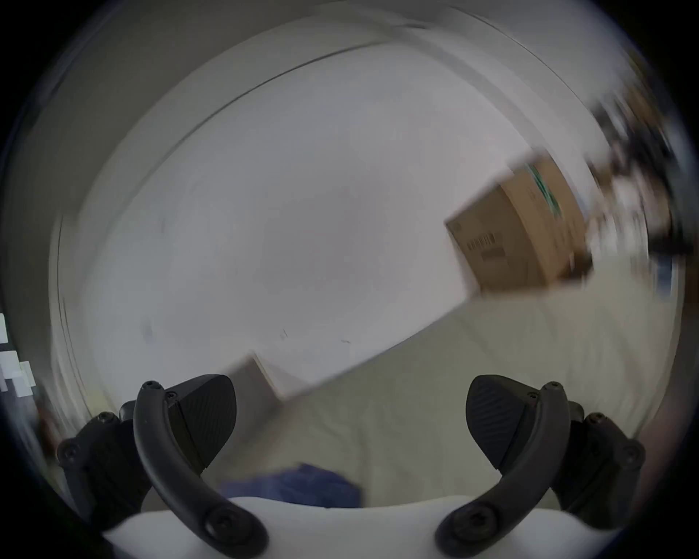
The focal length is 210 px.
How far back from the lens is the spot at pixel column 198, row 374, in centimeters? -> Depth: 121.0 centimeters.
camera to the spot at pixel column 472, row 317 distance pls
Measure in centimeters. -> 92.9 centimeters or so.
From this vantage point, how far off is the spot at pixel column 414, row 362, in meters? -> Roughly 0.826 meters from the viewpoint.
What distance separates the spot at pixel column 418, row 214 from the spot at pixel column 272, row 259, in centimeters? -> ~97.5 centimeters
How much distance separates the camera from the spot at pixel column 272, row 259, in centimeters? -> About 124.9 centimeters.
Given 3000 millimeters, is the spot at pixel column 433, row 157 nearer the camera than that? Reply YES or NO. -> YES.
